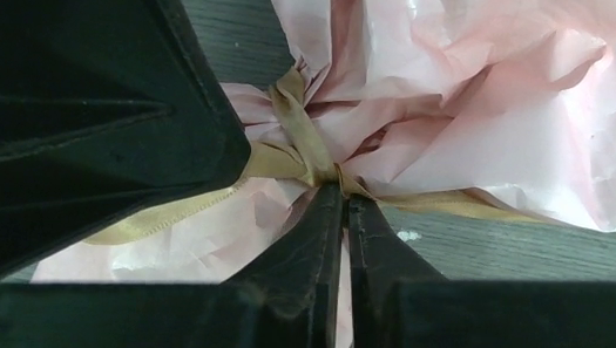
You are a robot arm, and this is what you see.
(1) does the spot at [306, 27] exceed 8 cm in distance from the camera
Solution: yes
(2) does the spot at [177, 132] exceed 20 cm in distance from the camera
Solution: no
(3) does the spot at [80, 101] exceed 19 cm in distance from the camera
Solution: no
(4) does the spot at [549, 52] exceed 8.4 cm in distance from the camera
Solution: yes
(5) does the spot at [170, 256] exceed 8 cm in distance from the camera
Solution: yes
